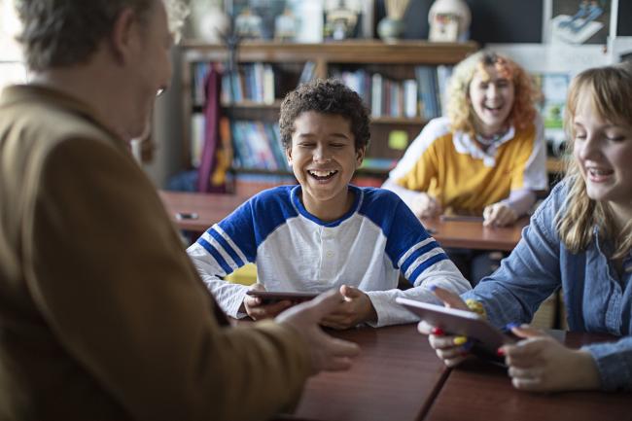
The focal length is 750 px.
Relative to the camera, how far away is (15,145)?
87cm

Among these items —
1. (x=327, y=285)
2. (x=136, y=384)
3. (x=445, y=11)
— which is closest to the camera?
(x=136, y=384)

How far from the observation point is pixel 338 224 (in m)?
1.91

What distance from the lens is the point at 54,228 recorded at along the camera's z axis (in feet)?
2.60

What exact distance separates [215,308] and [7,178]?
399 millimetres

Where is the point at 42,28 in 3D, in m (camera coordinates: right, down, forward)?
(-0.35, -0.23, 0.96)

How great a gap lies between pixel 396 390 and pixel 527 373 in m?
0.22

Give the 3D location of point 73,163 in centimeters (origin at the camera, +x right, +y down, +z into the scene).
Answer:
(-26, -5, 81)

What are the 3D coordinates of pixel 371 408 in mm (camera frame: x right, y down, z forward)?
(87, 309, 1164)

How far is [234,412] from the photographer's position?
888mm

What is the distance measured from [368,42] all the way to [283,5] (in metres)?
0.76

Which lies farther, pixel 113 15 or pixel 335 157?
pixel 335 157

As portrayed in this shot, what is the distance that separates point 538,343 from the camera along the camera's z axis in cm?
125

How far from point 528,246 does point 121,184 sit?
3.63ft

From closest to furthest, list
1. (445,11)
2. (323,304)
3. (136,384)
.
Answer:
(136,384)
(323,304)
(445,11)

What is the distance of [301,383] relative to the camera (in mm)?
1015

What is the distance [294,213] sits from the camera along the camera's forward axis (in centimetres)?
195

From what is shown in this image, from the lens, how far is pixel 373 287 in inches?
74.4

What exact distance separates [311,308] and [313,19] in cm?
427

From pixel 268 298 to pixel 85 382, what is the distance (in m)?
0.68

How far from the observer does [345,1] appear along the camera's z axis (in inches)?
201

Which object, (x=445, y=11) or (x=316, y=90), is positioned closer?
(x=316, y=90)

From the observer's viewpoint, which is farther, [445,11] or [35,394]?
[445,11]
